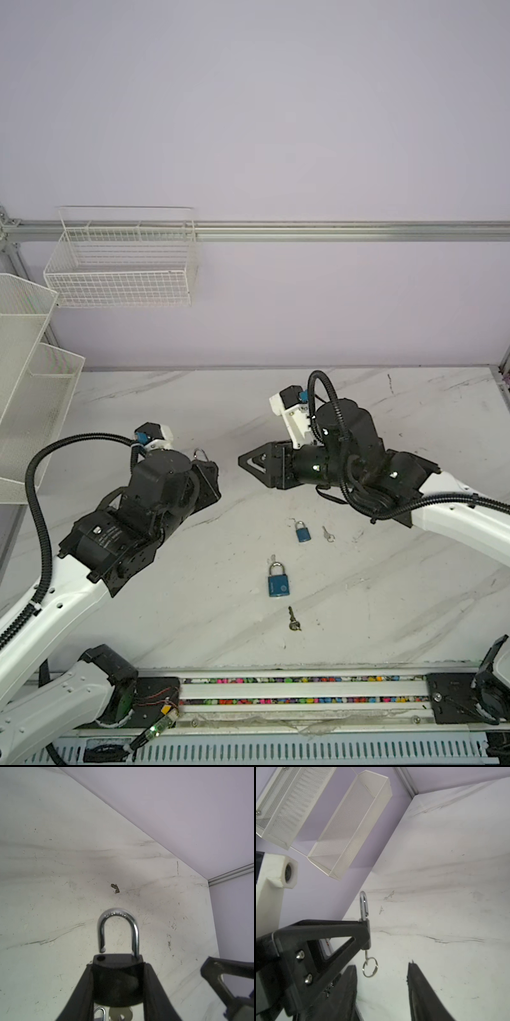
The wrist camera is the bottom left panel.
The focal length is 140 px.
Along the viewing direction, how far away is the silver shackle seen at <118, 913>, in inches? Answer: It's about 3.4 in away.
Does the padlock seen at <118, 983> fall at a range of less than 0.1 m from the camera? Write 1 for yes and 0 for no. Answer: 1
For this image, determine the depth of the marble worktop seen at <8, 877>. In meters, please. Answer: 0.257 m.
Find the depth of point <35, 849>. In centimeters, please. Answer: Point <35, 849> sits about 30.0 cm away.
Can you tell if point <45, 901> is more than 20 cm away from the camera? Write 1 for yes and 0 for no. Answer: 1
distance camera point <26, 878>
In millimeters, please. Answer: It's about 275 mm away.
